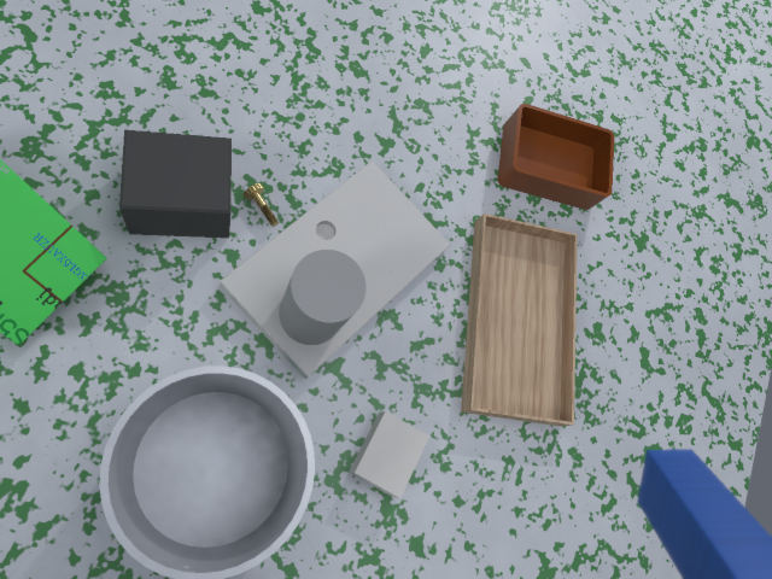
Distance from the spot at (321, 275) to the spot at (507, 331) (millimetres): 143
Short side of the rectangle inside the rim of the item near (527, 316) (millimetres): 61
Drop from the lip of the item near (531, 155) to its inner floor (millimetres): 20
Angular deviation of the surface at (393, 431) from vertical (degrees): 90
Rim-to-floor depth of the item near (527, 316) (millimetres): 13
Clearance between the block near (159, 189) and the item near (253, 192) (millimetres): 7
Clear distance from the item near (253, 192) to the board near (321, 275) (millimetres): 6
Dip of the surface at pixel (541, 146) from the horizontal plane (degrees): 0
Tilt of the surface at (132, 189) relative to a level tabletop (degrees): 0
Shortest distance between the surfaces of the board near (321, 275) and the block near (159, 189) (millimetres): 17
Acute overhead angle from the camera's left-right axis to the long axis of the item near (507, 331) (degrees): 84
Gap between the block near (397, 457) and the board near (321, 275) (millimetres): 42
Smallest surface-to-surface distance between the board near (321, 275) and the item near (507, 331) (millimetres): 18
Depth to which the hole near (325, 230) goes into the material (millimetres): 5
